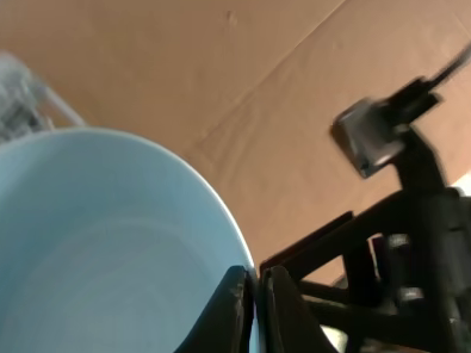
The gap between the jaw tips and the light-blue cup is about 89 millimeters.
